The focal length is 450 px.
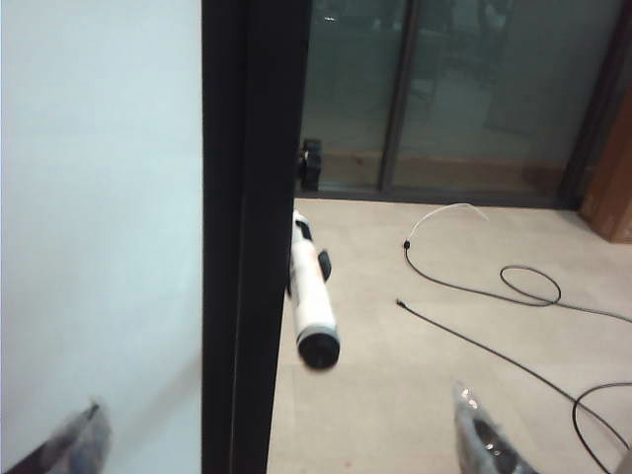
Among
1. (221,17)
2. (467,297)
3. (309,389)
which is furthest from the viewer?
(467,297)

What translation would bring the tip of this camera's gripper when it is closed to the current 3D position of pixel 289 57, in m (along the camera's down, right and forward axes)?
(-0.097, -0.002, 0.055)

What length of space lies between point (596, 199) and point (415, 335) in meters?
1.614

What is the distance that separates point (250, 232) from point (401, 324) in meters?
1.440

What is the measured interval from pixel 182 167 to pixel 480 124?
2.428 meters

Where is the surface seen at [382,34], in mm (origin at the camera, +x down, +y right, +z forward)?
(-945, 286, 2115)

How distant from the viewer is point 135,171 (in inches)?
7.02

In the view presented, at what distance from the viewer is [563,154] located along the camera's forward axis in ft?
8.173

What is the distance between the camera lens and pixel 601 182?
243.1cm

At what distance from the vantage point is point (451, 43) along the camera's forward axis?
7.083 ft

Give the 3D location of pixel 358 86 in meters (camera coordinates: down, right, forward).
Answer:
(-0.737, 0.184, 2.223)

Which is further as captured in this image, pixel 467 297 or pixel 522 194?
pixel 522 194

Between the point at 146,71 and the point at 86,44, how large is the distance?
0.068 ft

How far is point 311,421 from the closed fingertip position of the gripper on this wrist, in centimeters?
114.6

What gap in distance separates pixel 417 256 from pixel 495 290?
1.166ft

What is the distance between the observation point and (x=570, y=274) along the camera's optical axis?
6.606ft

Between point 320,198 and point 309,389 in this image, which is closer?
point 309,389

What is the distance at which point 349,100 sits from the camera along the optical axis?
7.387 ft

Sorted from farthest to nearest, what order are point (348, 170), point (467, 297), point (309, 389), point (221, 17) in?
point (348, 170) > point (467, 297) > point (309, 389) > point (221, 17)

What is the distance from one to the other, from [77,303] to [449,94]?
2.328 metres

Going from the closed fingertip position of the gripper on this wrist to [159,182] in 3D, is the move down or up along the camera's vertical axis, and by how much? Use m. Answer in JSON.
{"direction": "up", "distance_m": 0.059}

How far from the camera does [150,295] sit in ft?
0.673

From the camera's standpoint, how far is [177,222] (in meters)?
0.190

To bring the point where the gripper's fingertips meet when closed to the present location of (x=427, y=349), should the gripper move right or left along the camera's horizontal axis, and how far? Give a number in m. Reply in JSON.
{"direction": "right", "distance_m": 0.349}

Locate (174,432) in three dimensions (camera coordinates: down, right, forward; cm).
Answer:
(10.6, -8.0, 24.5)

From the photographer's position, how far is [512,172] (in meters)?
2.519
